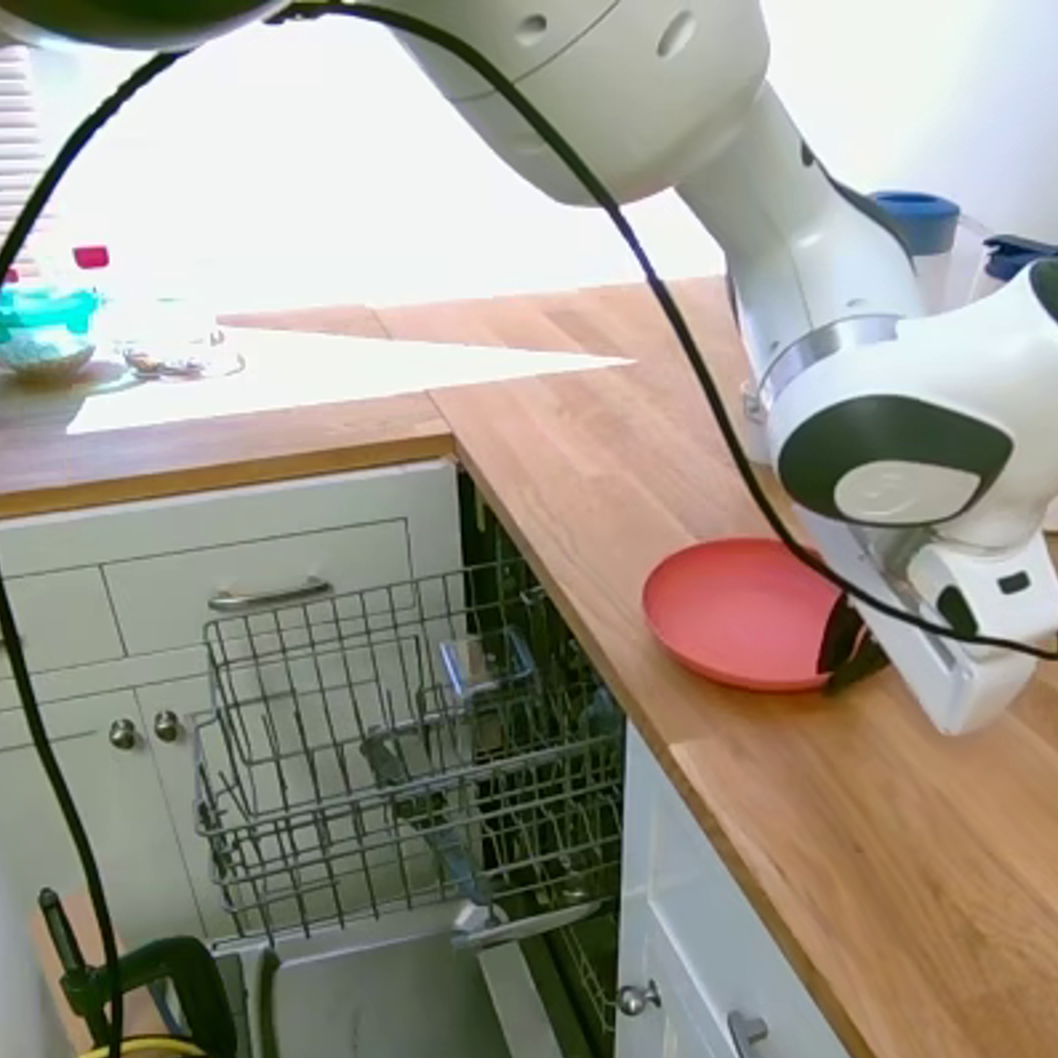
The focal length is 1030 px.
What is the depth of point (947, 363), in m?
0.47
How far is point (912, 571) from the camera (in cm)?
58.4
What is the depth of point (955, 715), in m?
0.61
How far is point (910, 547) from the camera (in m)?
0.58
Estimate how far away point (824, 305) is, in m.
0.50
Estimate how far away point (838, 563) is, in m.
0.69
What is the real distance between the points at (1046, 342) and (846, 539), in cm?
22.3
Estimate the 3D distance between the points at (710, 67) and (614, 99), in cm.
3.3
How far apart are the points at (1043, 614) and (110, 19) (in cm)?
51.3
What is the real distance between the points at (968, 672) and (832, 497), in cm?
15.6
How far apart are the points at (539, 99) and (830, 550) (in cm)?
42.3
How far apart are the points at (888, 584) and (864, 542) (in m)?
0.03
